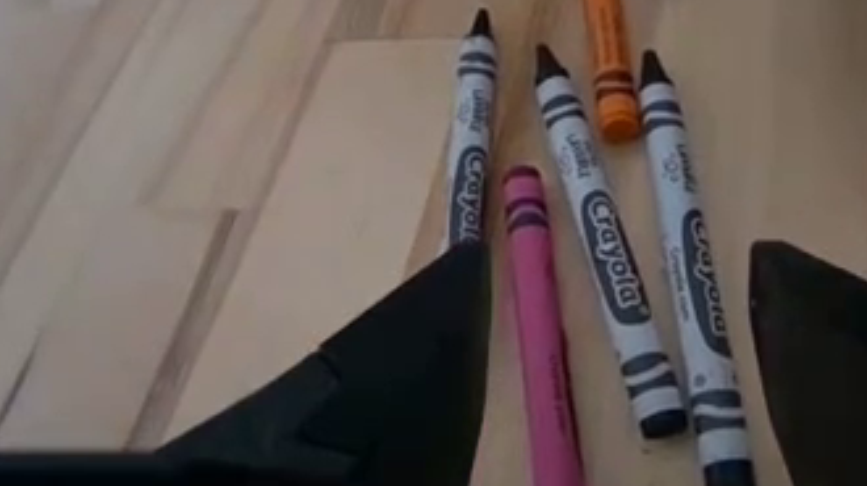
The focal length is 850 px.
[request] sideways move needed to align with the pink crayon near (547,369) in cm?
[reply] 1.2 left
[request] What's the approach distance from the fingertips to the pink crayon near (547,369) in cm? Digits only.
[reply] 3.5
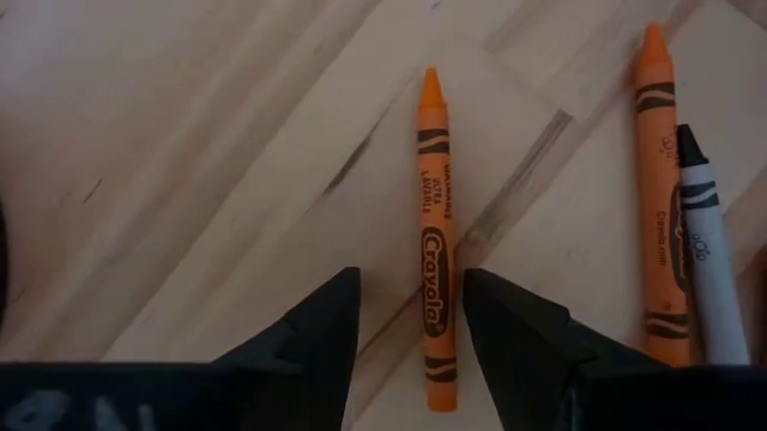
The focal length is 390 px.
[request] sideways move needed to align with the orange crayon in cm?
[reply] 0.2 right
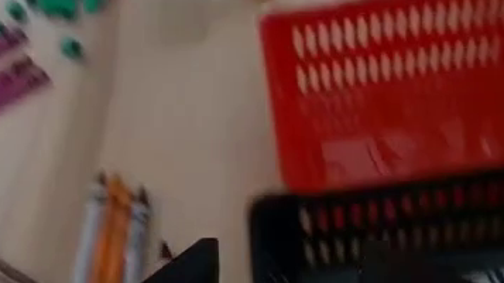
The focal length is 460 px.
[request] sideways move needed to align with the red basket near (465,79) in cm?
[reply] 11.1 right
